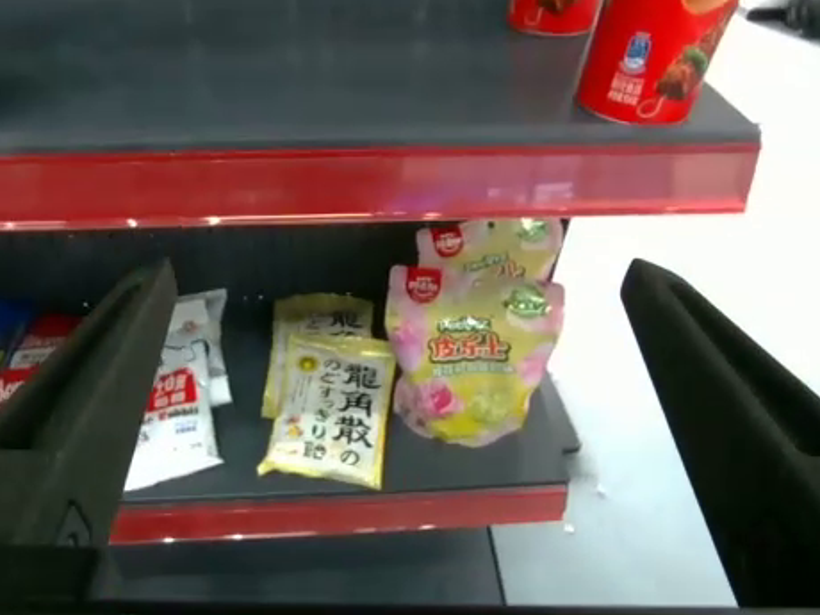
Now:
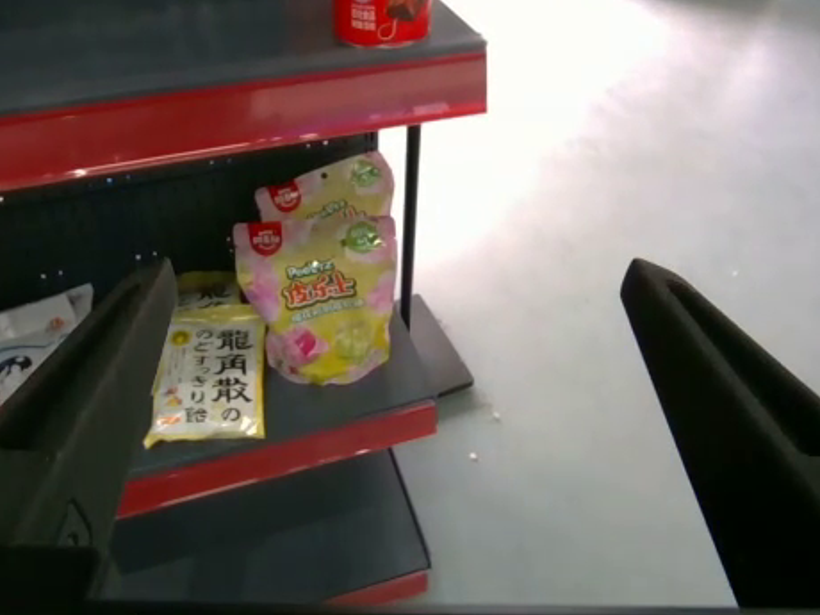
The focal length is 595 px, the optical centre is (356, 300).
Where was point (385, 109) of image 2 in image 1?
[628, 195]
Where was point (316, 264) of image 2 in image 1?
[471, 321]
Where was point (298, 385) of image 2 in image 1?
[422, 439]
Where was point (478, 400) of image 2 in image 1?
[583, 468]
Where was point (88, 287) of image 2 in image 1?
[222, 293]
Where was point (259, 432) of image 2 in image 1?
[375, 482]
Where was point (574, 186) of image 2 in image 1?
[722, 252]
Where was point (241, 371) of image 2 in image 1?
[365, 412]
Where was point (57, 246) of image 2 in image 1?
[203, 249]
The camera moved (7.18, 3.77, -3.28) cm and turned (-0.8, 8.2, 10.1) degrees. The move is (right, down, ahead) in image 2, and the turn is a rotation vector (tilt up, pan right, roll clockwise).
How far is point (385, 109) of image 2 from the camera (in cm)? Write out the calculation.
Same point in image 1: (628, 195)
Lens distortion: small
Corrected for the turn = (628, 195) rotated by (0.8, -8.2, -10.1) degrees = (510, 155)
Shift in x = 510 - 385 = 125 px
Pixels from centre = 510 - 356 = 154 px
Depth = (focal length × move right - pixels from centre × move ahead) / shift = (595 × 7.18 - 154 × (-3.28)) / 125 = (4272.1 - (-505.12)) / 125 = 4777.22 / 125 = 38.2 cm
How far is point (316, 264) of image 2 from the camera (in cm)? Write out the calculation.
Same point in image 1: (471, 321)
Lens distortion: small
Corrected for the turn = (471, 321) rotated by (0.8, -8.2, -10.1) degrees = (386, 300)
Shift in x = 386 - 316 = 70 px
Pixels from centre = 386 - 356 = 30 px
Depth = (focal length × move right - pixels from centre × move ahead) / shift = (595 × 7.18 - 30 × (-3.28)) / 70 = (4272.1 - (-98.4)) / 70 = 4370.5 / 70 = 62.4 cm
